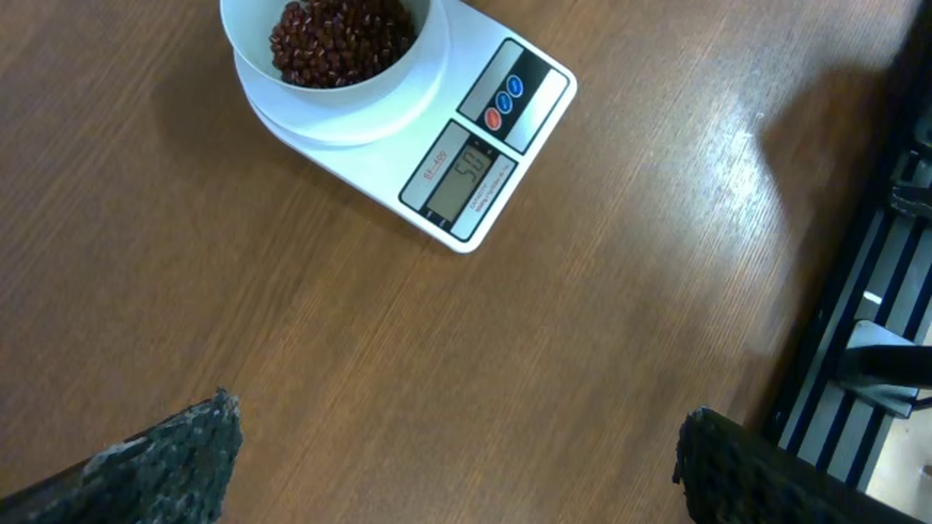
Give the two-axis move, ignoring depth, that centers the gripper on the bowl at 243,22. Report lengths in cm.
Left by 13.1 centimetres, up by 7.8 centimetres
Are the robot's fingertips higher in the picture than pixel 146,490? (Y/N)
Y
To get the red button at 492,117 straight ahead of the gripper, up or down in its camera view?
Up
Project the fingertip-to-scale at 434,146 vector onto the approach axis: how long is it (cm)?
25.1 centimetres
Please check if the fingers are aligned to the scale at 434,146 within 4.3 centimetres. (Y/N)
Y
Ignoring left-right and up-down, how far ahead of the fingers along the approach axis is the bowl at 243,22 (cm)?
23.9 centimetres
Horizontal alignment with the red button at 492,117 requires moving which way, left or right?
Right
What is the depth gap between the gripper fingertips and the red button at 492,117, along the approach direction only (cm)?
26.7 centimetres
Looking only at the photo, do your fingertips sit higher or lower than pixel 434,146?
Lower
